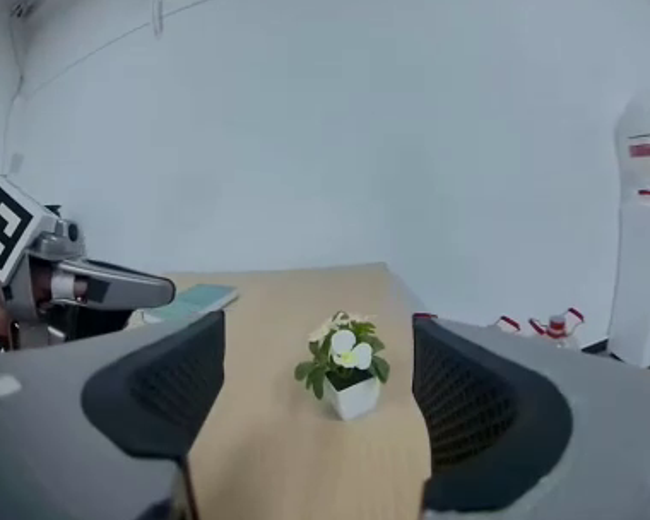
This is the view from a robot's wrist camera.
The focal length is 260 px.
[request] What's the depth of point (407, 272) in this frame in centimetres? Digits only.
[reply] 104.3
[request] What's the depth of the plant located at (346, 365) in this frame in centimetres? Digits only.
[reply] 31.6
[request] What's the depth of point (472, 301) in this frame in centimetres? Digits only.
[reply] 105.0
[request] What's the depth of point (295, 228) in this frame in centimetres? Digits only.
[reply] 105.1
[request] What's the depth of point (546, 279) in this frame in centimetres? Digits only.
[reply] 99.1
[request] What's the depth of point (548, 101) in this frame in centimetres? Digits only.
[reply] 77.2
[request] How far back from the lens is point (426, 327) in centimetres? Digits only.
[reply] 8.8
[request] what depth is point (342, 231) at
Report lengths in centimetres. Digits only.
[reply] 102.8
